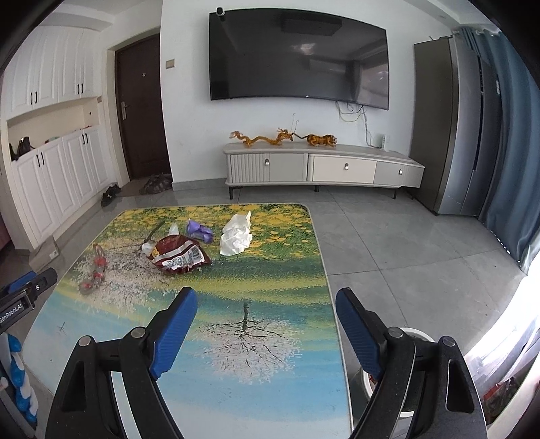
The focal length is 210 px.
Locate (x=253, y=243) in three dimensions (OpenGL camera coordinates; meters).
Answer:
(-0.026, -0.016, -0.416)

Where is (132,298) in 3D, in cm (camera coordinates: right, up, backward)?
(-23.1, -10.9, -29.3)

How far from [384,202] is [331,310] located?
169.0 centimetres

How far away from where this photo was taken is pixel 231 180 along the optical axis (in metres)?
1.557

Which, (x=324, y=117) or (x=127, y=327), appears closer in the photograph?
(x=127, y=327)

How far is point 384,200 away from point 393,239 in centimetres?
63.6

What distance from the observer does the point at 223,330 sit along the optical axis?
10.09 inches

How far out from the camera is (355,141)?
1.665 meters

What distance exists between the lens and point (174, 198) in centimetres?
173.4

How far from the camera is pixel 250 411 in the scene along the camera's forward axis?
0.540ft

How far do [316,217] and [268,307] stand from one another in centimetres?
119.2

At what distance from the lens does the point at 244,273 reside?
0.348 m

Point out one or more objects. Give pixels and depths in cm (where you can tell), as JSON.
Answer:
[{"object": "dark red snack bag", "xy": [179, 257], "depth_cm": 35.4}, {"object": "white trash bin", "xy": [416, 388]}, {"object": "purple wrapper", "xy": [199, 231], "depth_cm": 42.0}, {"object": "TV cabinet", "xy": [321, 169], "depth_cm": 152.8}, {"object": "table", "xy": [270, 338], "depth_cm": 24.5}]

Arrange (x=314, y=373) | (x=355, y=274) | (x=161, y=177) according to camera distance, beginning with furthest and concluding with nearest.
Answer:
(x=161, y=177), (x=355, y=274), (x=314, y=373)

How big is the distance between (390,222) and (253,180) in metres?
1.094

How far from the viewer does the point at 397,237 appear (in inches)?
46.81

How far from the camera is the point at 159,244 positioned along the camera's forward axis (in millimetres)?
356

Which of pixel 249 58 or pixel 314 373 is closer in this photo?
pixel 314 373
